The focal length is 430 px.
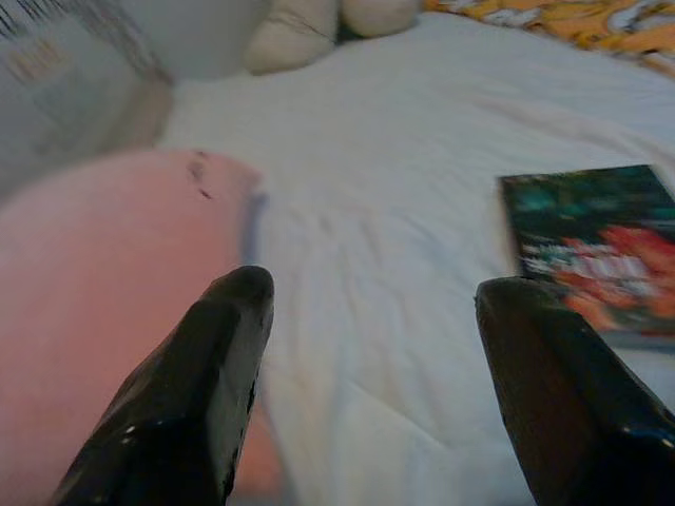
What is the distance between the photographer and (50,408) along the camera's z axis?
0.209 meters

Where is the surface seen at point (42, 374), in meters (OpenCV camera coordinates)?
(-0.156, 0.062, 0.220)

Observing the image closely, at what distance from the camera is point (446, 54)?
33.57 inches

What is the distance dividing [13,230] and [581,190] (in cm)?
47.7

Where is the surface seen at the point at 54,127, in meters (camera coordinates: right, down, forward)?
(-0.441, -0.196, 0.644)

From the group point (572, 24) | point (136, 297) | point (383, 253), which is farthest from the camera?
point (572, 24)

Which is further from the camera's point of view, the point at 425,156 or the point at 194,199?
the point at 425,156

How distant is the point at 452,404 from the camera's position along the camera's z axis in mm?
282

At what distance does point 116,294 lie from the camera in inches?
10.47

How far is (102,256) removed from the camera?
0.953ft

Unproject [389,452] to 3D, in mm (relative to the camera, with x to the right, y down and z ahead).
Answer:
(29, 125, 270)

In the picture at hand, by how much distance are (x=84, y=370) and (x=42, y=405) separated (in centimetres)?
2.3

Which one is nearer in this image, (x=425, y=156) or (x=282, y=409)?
(x=282, y=409)

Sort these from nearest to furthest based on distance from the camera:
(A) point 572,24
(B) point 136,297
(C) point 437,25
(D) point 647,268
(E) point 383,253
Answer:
(B) point 136,297
(D) point 647,268
(E) point 383,253
(A) point 572,24
(C) point 437,25

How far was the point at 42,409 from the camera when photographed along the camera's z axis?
0.685ft

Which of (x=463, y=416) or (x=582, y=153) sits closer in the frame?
(x=463, y=416)

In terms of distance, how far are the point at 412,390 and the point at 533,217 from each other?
0.197 m

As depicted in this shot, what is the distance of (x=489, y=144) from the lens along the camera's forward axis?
1.715ft

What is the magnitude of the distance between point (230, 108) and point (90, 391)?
809 mm

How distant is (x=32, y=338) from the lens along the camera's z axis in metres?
0.235

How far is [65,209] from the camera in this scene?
34.0 centimetres

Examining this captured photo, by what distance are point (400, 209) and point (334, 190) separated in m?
0.104

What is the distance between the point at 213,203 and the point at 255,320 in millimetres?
315
